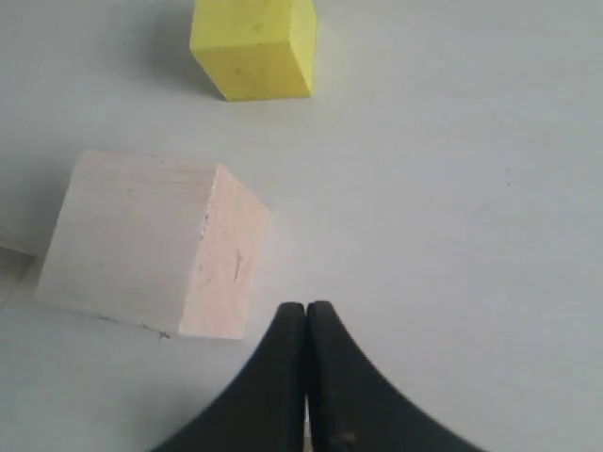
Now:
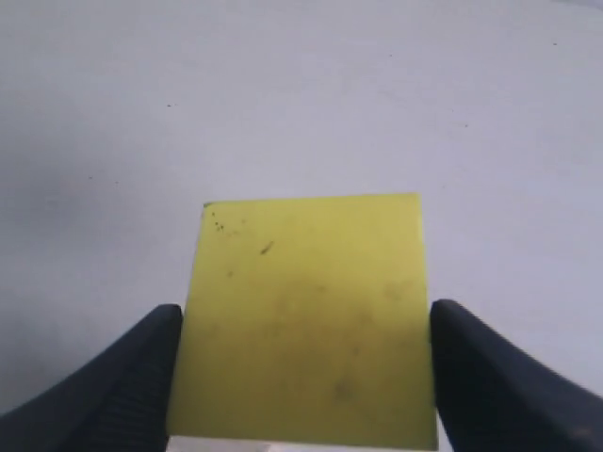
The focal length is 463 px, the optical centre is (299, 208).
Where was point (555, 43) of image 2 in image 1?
out of view
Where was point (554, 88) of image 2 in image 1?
out of view
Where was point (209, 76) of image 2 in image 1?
out of view
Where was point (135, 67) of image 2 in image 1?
out of view
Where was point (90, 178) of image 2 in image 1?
[102, 48]
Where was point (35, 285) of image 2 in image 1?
[61, 135]
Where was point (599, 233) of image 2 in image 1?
[527, 18]
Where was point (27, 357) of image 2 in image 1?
[57, 189]
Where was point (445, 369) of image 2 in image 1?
on the gripper
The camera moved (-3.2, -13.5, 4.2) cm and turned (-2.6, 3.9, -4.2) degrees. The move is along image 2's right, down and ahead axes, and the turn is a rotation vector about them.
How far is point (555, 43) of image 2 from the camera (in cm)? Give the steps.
In image 1: out of view, so can't triangulate
Estimated depth: about 28.6 cm
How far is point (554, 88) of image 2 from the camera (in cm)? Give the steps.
In image 1: out of view, so can't triangulate
Estimated depth: about 27.9 cm
